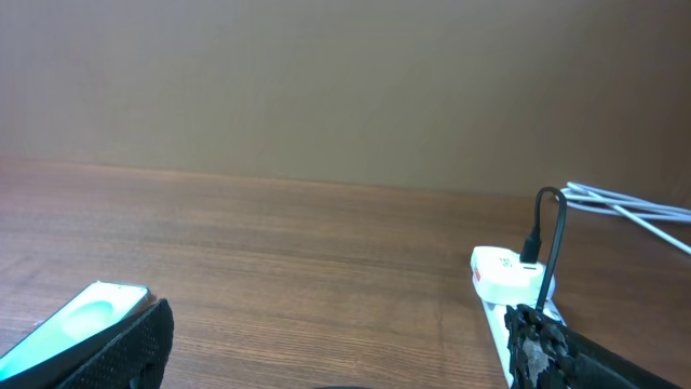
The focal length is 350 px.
> Report fingertip-to-phone near (106,302) range.
Options: 27.9 inches | 13.5 inches
13.5 inches
